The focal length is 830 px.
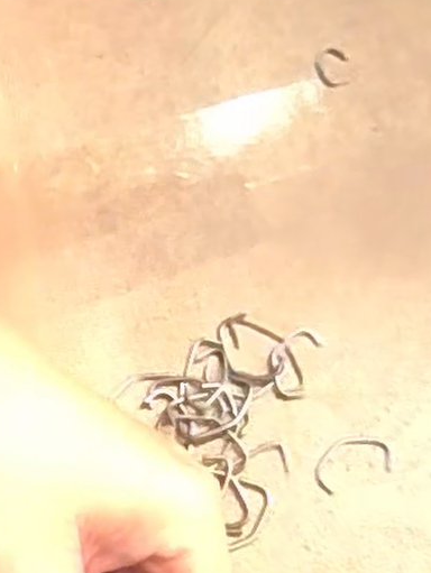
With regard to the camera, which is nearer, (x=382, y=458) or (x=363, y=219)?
(x=382, y=458)

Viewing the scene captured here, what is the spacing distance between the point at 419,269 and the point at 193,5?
6.98 inches

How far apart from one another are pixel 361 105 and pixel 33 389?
23.7 centimetres

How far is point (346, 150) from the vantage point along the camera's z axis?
37.8cm

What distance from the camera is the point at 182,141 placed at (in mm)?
378

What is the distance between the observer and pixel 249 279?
0.35 meters

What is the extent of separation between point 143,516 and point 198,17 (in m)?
0.28

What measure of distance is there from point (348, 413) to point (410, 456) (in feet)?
0.10

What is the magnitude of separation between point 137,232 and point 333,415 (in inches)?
4.48

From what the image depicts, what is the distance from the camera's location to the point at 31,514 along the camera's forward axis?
0.660 feet

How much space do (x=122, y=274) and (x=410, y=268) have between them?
12.4 centimetres

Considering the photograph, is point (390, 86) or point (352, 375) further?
point (390, 86)

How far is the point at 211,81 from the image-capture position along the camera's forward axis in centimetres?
39.4

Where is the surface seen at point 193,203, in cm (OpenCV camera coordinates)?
(-0.9, -3.7, 36.4)

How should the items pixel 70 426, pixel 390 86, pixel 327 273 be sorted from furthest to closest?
1. pixel 390 86
2. pixel 327 273
3. pixel 70 426

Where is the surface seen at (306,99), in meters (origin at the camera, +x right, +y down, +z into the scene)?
(0.043, -0.089, 0.389)

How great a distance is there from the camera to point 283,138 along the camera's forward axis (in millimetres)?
378

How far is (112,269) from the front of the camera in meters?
0.35

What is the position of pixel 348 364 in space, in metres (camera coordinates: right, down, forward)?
(0.054, 0.032, 0.335)

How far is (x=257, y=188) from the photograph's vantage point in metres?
0.37

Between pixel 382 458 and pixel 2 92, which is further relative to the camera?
pixel 2 92

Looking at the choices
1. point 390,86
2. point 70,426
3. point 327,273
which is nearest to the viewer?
point 70,426

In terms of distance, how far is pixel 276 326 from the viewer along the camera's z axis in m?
0.34
